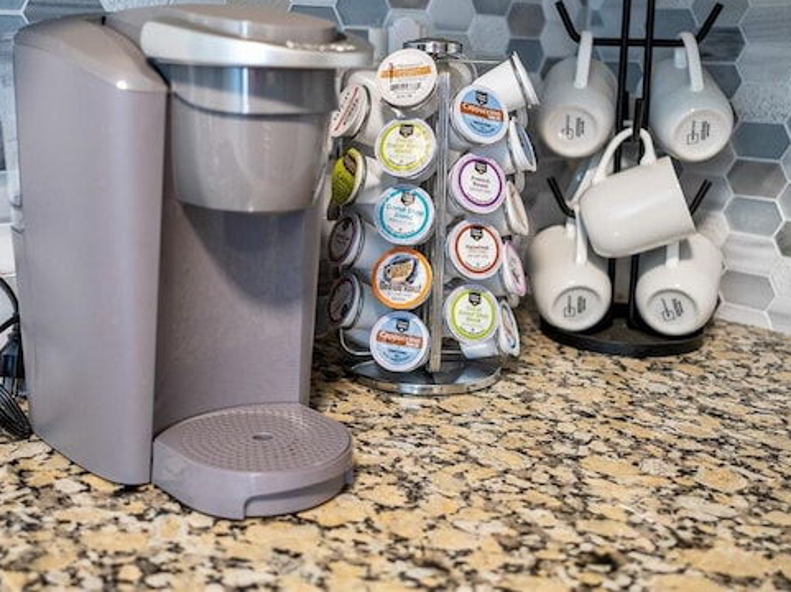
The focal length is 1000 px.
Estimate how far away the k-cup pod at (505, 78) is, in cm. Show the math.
Edge pixels: (499, 62), (530, 108)
Actual span: about 5.7 cm
Apparent span = sqrt((530 - 499)^2 + (108 - 62)^2) = 55 px
Depth = focal length * actual span / apparent span = 1000 * 5.7 / 55 = 103.6 cm
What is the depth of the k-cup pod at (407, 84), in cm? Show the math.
Edge pixels: (408, 48), (407, 112)
Actual span: about 6.2 cm
Apparent span = sqrt((408 - 407)^2 + (112 - 48)^2) = 64 px
Depth = focal length * actual span / apparent span = 1000 * 6.2 / 64 = 96.9 cm
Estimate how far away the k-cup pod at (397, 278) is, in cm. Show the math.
Edge pixels: (401, 247), (401, 310)
Actual span: about 6.3 cm
Apparent span = 310 - 247 = 63 px
Depth = focal length * actual span / apparent span = 1000 * 6.3 / 63 = 100.0 cm
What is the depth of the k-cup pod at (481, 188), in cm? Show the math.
Edge pixels: (477, 154), (477, 214)
Actual span: about 6.0 cm
Apparent span = 214 - 154 = 60 px
Depth = focal length * actual span / apparent span = 1000 * 6.0 / 60 = 100.0 cm
